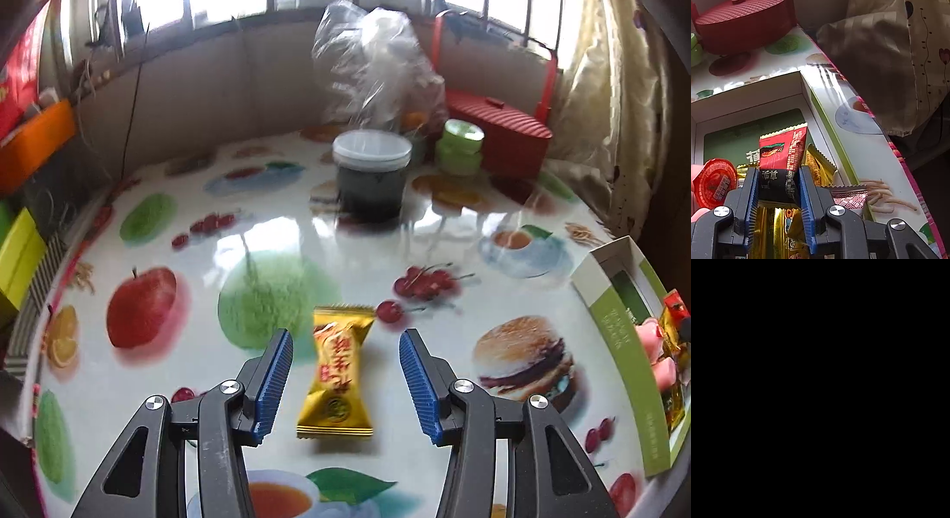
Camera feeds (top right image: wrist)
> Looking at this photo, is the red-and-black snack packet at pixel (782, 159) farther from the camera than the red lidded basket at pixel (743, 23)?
no
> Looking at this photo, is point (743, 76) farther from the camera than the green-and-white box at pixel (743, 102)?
yes
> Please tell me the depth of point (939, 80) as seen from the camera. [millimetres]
That's 445 millimetres.
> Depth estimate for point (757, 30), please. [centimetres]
The camera is 32.8 centimetres from point (757, 30).
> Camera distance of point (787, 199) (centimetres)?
I'd say 11.2 centimetres.
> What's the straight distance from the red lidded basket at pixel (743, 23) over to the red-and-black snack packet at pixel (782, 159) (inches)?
Close to 11.8 inches.
